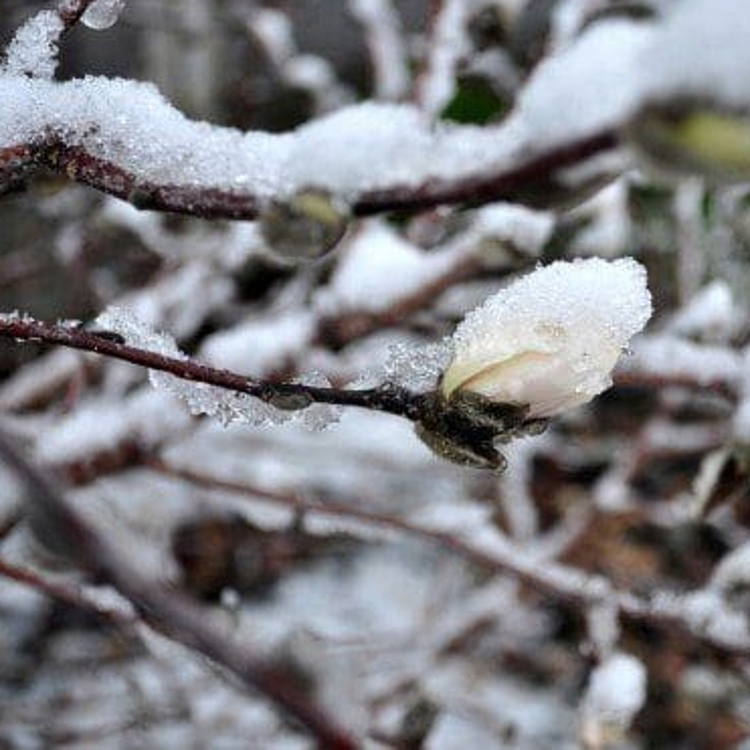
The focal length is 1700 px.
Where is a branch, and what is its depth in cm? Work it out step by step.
Position in the image: (488, 558)
Edges: (154, 461), (742, 649)
Size in the image = √((742 - 154)² + (649 - 461)²) = 617 px
Real size ≈ 16.4 cm
Depth = focal length · real size / size in the image = 1700 · 16.4 / 617 = 45.2 cm
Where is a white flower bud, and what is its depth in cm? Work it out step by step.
Position in the image: (550, 336)
Edges: (443, 393), (645, 286)
Size in the image = √((645 - 443)² + (393 - 286)²) = 229 px
Real size ≈ 3.7 cm
Depth = focal length · real size / size in the image = 1700 · 3.7 / 229 = 27.5 cm
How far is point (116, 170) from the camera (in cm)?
26.5
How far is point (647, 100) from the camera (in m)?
0.207
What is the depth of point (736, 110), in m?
0.206
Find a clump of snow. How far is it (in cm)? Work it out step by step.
Position in the image: (209, 393)
Edges: (96, 324), (322, 427)
Size in the image = √((322 - 96)² + (427 - 324)²) = 248 px
Real size ≈ 4.2 cm
Depth = focal length · real size / size in the image = 1700 · 4.2 / 248 = 28.8 cm
